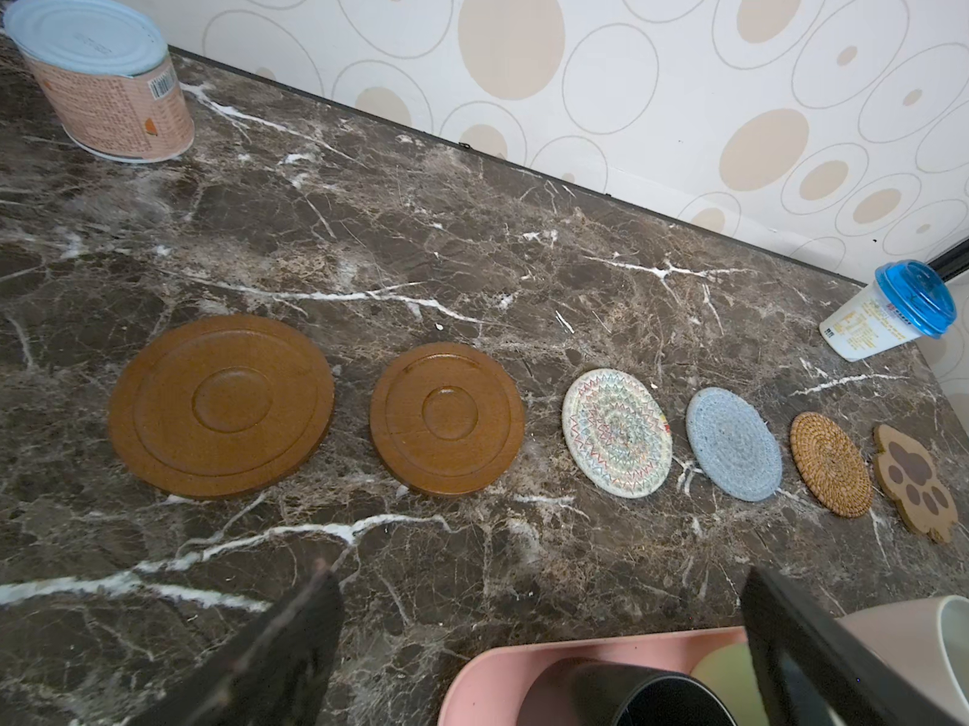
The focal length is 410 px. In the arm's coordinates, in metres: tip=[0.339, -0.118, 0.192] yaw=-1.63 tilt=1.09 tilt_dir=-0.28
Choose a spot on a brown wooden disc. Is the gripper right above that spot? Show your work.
Brown wooden disc: at (223, 397)
Where the gripper would land: (424, 624)
Error right in the picture ≈ -0.137 m
Error up in the picture ≈ 0.108 m
Picture right, in the arm's axes = (cos(yaw), sin(yaw)) = (cos(-1.63), sin(-1.63)) = (-0.059, -0.998)
Picture up, in the arm's axes = (-sin(yaw), cos(yaw)) = (0.998, -0.059)
Move = error right * picture right + error up * picture up = -0.137 * (-0.059, -0.998) + 0.108 * (0.998, -0.059) = (0.116, 0.130) m
Goal = tip + move = (0.339, -0.118) + (0.116, 0.130) = (0.455, 0.012) m
Length of the move = sqrt(0.116^2 + 0.130^2) = 0.174 m
Lined up (within 0.02 m)? 0.174 >= 0.02, so no
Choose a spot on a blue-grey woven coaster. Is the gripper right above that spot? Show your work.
Blue-grey woven coaster: at (731, 440)
Where the gripper would land: (424, 624)
Error right in the picture ≈ 0.266 m
Error up in the picture ≈ 0.145 m
Picture right, in the arm's axes = (cos(yaw), sin(yaw)) = (cos(-1.63), sin(-1.63)) = (-0.059, -0.998)
Picture up, in the arm's axes = (-sin(yaw), cos(yaw)) = (0.998, -0.059)
Move = error right * picture right + error up * picture up = 0.266 * (-0.059, -0.998) + 0.145 * (0.998, -0.059) = (0.129, -0.274) m
Goal = tip + move = (0.339, -0.118) + (0.129, -0.274) = (0.468, -0.392) m
Length of the move = sqrt(0.129^2 + (-0.274)^2) = 0.303 m
Lined up (within 0.02 m)? 0.303 >= 0.02, so no
